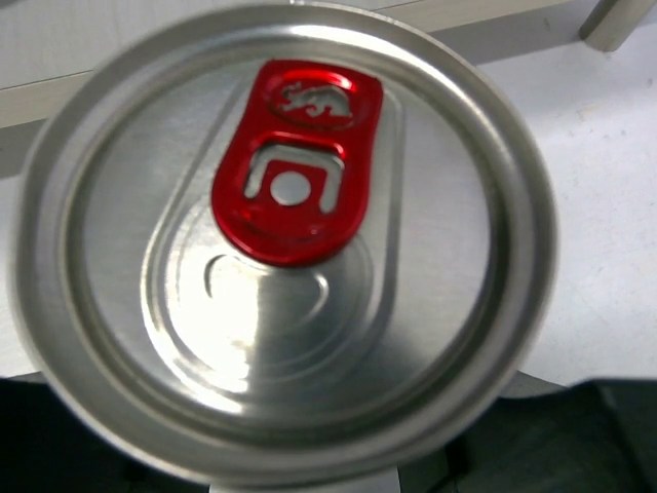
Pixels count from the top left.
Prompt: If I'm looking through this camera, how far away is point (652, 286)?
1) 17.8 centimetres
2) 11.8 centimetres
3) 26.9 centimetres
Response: 1) 17.8 centimetres

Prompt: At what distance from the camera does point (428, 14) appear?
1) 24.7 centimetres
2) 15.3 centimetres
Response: 2) 15.3 centimetres

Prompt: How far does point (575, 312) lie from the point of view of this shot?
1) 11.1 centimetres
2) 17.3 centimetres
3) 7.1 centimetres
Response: 2) 17.3 centimetres

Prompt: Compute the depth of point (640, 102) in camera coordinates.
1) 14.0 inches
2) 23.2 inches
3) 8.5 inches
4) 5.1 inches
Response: 3) 8.5 inches

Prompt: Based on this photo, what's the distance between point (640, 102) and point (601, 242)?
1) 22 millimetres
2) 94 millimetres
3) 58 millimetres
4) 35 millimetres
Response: 2) 94 millimetres

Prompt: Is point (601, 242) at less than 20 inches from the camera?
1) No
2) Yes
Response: 2) Yes

